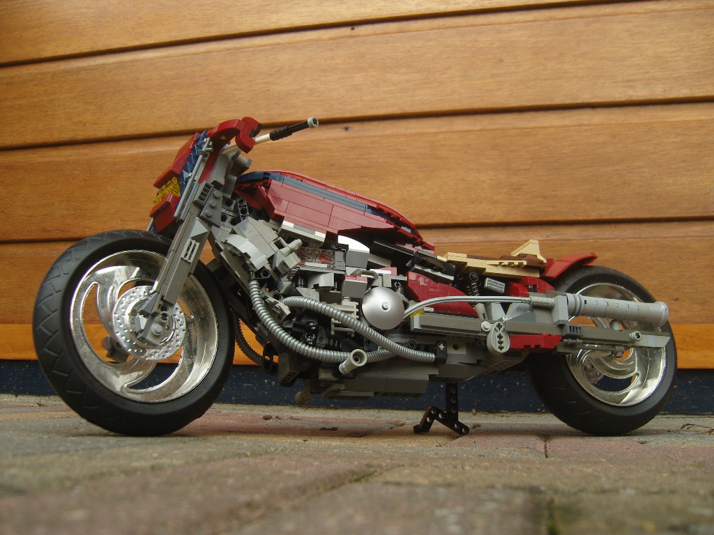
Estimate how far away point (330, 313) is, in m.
0.485
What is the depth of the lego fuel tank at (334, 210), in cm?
54.4
